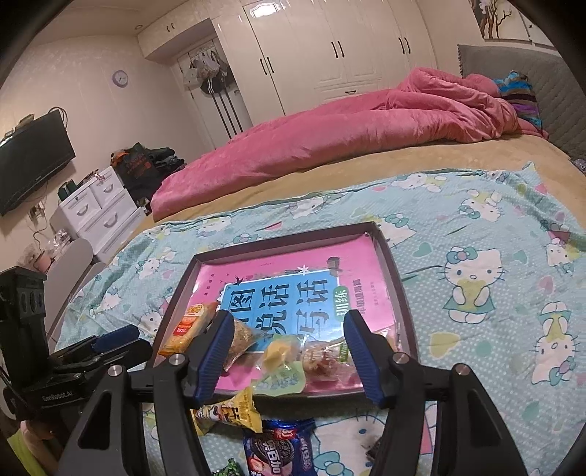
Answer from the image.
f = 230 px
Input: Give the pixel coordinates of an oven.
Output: not visible
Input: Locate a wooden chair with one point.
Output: not in the image
Input: Point to any wrapped sweets, then give the depth in mm.
Output: (314, 360), 179 mm
